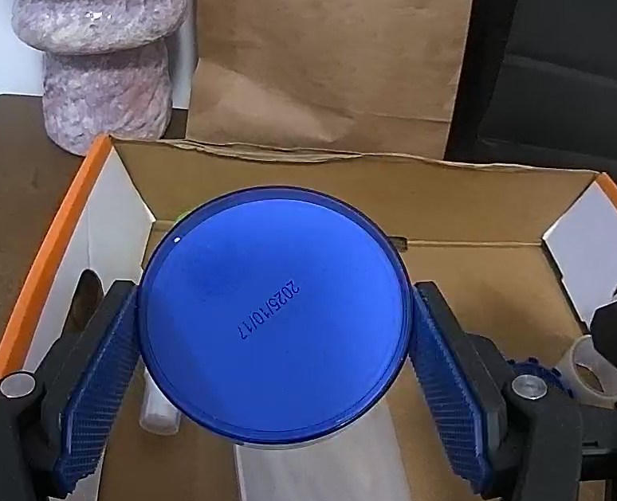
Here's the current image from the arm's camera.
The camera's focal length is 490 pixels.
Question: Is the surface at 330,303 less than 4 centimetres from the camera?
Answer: No.

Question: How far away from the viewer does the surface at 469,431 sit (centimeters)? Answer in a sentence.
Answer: The distance from the camera to the surface at 469,431 is 7.3 centimetres.

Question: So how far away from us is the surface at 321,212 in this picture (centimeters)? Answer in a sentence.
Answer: The estimated depth of the surface at 321,212 from the camera is 12.1 centimetres.

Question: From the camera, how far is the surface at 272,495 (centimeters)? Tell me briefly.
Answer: The surface at 272,495 sits 16.5 centimetres from the camera.

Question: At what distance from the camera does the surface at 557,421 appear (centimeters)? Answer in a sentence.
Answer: The camera is separated from the surface at 557,421 by 6.8 centimetres.

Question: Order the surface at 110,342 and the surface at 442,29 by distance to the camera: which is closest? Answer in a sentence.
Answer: Of the surface at 110,342 and the surface at 442,29, the one in front from the camera's view is the surface at 110,342.

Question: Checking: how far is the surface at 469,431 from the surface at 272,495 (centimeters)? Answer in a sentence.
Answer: Measured point to point, the surface at 469,431 and the surface at 272,495 are 11.7 centimetres apart.

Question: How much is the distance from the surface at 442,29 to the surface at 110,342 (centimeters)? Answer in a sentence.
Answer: Taking depth into account, the surface at 442,29 and the surface at 110,342 are 30.8 centimetres apart.

